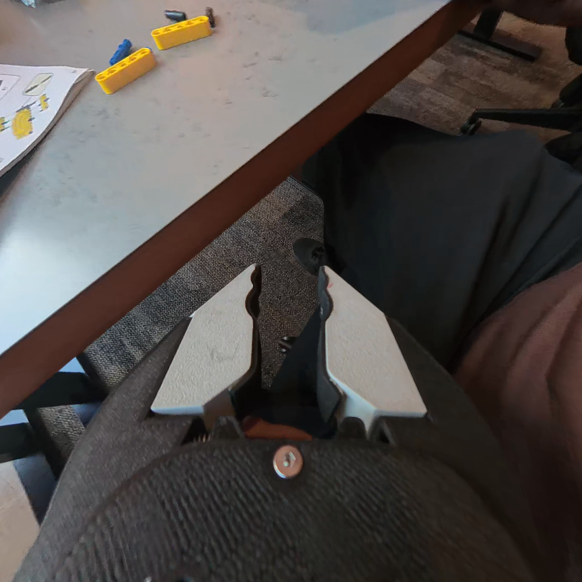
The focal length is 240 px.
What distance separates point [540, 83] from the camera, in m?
Looks like 1.074 m.
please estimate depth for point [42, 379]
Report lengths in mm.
About 123 mm.
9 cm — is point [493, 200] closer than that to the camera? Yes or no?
No
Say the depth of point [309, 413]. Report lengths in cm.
Estimated at 17.4 cm.
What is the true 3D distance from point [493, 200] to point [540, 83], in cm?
Roughly 152.5 cm.
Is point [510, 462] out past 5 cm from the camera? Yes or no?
Yes
